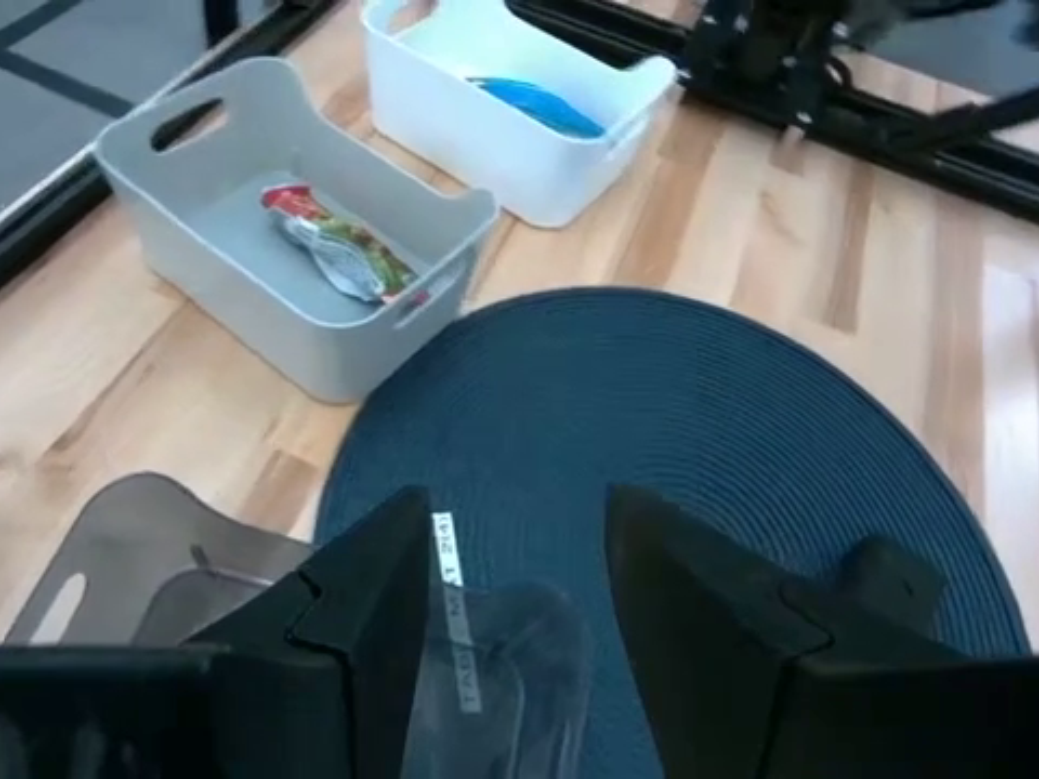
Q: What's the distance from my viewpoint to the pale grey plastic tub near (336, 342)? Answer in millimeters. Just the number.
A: 333
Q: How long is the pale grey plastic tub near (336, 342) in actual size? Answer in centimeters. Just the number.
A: 20.8
